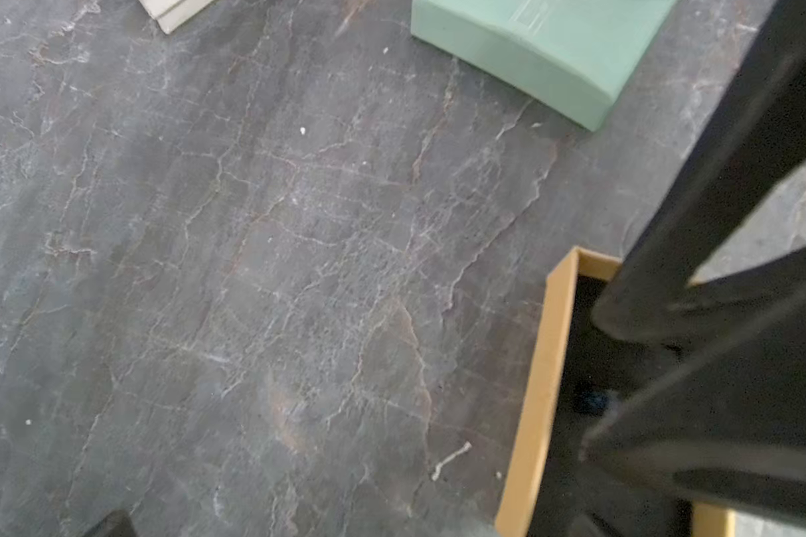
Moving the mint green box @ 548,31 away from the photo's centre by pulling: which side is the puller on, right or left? Right.
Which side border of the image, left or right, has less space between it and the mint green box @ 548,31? Right.
